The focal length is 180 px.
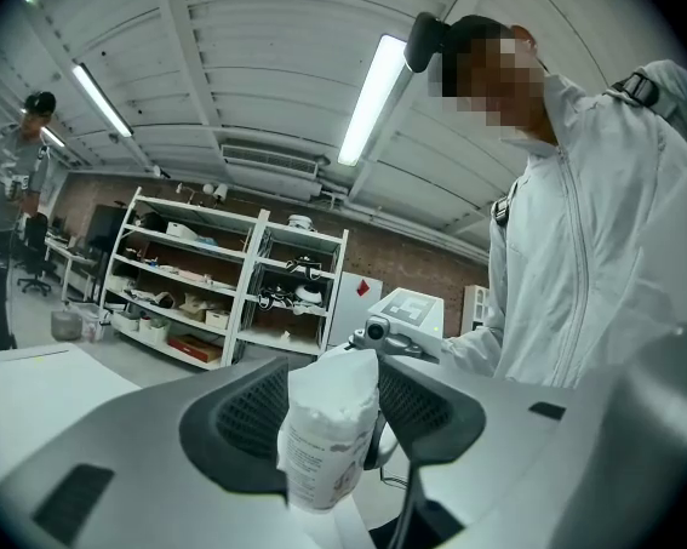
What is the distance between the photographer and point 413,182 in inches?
92.74

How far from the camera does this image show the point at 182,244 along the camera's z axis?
1924 millimetres

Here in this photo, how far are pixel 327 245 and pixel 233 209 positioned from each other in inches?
66.62

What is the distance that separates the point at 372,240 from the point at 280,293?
6.042 feet

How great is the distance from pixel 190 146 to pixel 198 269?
6.491ft

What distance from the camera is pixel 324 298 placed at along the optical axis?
7.997ft

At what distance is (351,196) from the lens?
2664mm

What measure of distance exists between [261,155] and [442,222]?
10.605 ft

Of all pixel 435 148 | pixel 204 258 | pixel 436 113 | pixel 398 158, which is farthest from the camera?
pixel 204 258

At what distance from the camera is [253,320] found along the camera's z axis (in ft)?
7.826

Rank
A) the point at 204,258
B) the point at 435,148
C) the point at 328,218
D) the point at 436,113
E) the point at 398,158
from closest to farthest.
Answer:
the point at 436,113, the point at 435,148, the point at 398,158, the point at 204,258, the point at 328,218

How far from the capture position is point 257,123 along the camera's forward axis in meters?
1.659

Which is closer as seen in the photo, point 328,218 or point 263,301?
point 263,301

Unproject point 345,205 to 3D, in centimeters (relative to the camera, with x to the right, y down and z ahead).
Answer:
(4.3, -104.9, 267.3)

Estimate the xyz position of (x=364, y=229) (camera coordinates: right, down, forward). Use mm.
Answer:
(358, -771, 3091)

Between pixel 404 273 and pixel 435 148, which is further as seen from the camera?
pixel 404 273

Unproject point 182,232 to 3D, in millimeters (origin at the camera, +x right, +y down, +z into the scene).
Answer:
(-1898, -491, 1690)

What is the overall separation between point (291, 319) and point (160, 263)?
2.222 metres

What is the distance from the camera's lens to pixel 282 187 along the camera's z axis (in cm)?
245.0

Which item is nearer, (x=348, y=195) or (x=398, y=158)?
(x=398, y=158)

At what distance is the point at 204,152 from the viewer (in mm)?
2086

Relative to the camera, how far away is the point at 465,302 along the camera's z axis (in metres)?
3.471

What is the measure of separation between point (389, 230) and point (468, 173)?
157.9cm
